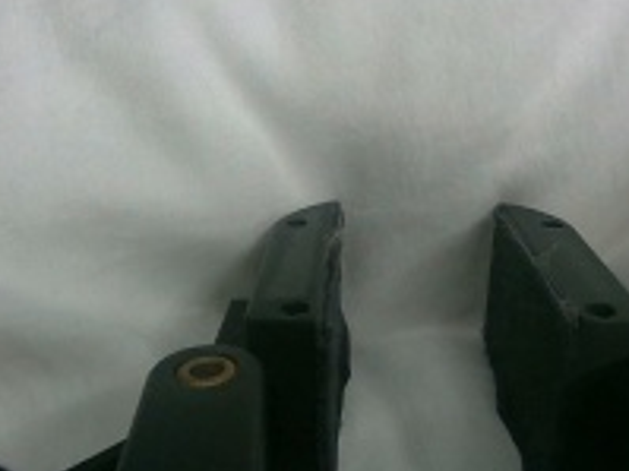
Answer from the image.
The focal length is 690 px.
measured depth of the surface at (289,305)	79 mm
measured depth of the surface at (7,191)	100 mm
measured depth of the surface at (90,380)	98 mm
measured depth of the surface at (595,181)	105 mm
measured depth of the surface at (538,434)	81 mm
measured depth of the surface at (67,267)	101 mm
